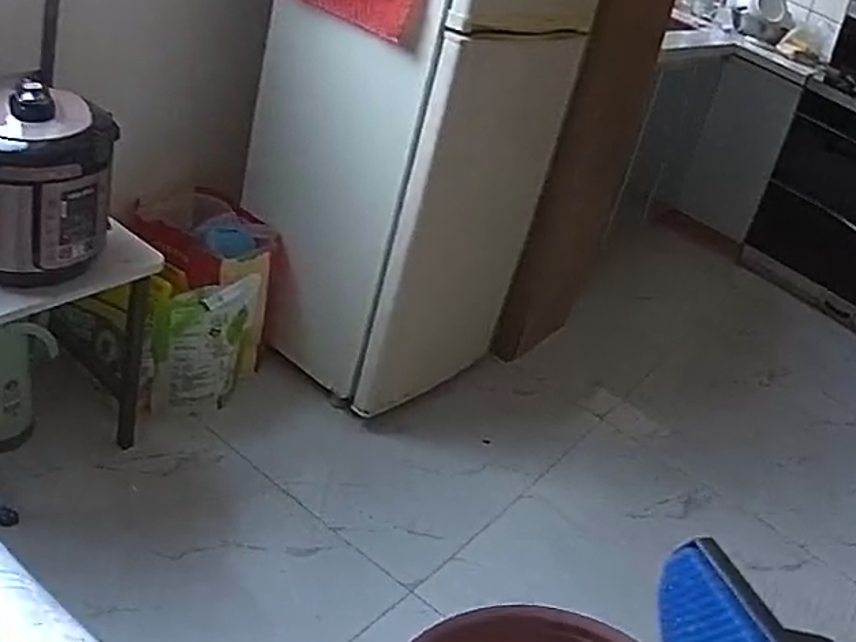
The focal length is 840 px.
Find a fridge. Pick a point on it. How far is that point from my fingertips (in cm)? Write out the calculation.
Where the fingertips would meet: pixel (325, 537), depth ~ 13.1 cm
Fridge: pixel (396, 160), depth ~ 151.5 cm
Forward = object depth - fingertip depth = 151.5 - 13.1 = 138.4 cm
Right of the fingertips ~ 12.7 cm
Down from the fingertips ~ -32.1 cm
Distance = sqrt(forward**2 + right**2 + down**2) = sqrt(138.4**2 + 12.7**2 + (-32.1)**2) = 142.6 cm
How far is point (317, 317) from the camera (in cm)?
178.5
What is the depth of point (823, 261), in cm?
272.3
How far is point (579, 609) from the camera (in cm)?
146.0
